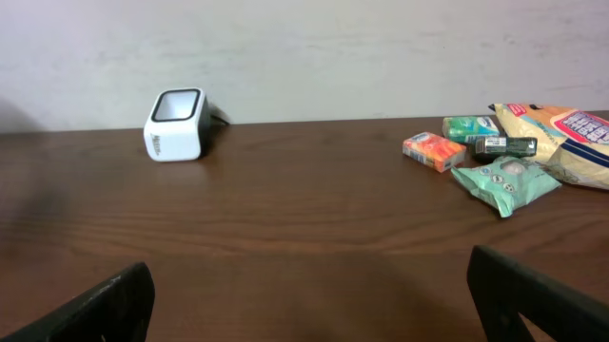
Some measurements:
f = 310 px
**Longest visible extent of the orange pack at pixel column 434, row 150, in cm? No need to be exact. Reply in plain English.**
The overall length of the orange pack at pixel column 434, row 150 works out to 8 centimeters.

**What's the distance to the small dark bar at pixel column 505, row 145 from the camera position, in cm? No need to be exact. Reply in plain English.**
From the lens, the small dark bar at pixel column 505, row 145 is about 40 centimeters away.

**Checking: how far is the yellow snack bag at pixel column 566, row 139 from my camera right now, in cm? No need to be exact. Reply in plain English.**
The yellow snack bag at pixel column 566, row 139 is at a depth of 40 centimeters.

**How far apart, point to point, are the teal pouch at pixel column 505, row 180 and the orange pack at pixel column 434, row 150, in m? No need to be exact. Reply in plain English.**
Measured in 3D, the distance from the teal pouch at pixel column 505, row 180 to the orange pack at pixel column 434, row 150 is 0.10 meters.

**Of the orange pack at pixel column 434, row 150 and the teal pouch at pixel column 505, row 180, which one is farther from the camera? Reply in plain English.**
In terms of distance to the camera, between the teal pouch at pixel column 505, row 180 and the orange pack at pixel column 434, row 150 the larger belongs to the orange pack.

